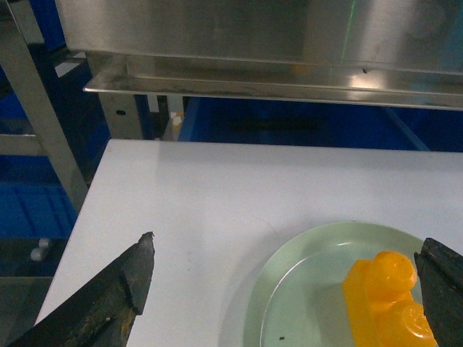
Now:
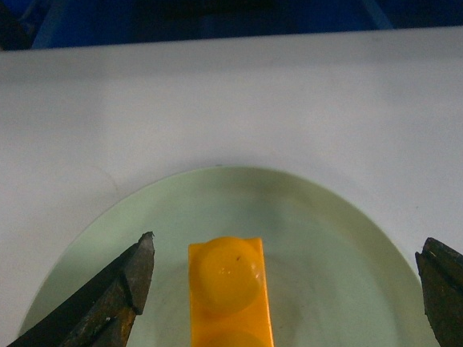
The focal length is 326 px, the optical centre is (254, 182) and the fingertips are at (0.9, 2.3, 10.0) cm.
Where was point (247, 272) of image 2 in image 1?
[410, 267]
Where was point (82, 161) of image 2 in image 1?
[248, 214]
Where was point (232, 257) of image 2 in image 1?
[400, 259]
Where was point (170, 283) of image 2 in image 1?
[323, 296]
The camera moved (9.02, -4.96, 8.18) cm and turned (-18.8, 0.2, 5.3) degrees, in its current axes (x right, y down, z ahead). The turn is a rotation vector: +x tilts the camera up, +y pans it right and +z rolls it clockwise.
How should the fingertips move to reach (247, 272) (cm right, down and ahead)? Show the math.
Match in image 1: (410, 267)
Lens distortion: small
Without the rotation = (410, 267) rotated by (18.8, -0.2, -5.3) degrees = (407, 144)
Disparity in x = 407 - 247 = 160 px
Pixels from centre = 407 - 254 = 153 px
Depth = (focal length × move right - pixels from centre × move ahead) / disparity = (326 × 9.02 - 153 × 8.18) / 160 = (2940.52 - 1251.54) / 160 = 1688.98 / 160 = 10.6 cm
Right of the camera = (x - centre x) × depth / focal length = (247 - 254) × 10.6 / 326 = -0.2 cm
Down from the camera = (y - centre y) × depth / focal length = (272 - 182) × 10.6 / 326 = 2.9 cm
From the fingertips = (right, down, depth) - fingertips = (-0.2, 2.9, 10.6) - (0.9, 2.3, 10.0) = (-1.1, 0.6, 0.6) cm
Between the fingers? yes
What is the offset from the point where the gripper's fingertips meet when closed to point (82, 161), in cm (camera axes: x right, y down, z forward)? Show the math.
Match in image 1: (248, 214)
Lens distortion: small
Without the rotation = (248, 214) rotated by (18.8, -0.2, -5.3) degrees = (245, 106)
Disparity in x = 245 - 82 = 163 px
Pixels from centre = 245 - 254 = -9 px
Depth = (focal length × move right - pixels from centre × move ahead) / disparity = (326 × 9.02 - (-9) × 8.18) / 163 = (2940.52 - (-73.62)) / 163 = 3014.14 / 163 = 18.5 cm
Right of the camera = (x - centre x) × depth / focal length = (82 - 254) × 18.5 / 326 = -9.8 cm
Down from the camera = (y - centre y) × depth / focal length = (161 - 182) × 18.5 / 326 = -1.2 cm
From the fingertips = (right, down, depth) - fingertips = (-9.8, -1.2, 18.5) - (0.9, 2.3, 10.0) = (-10.7, -3.5, 8.5) cm
Between the fingers? no
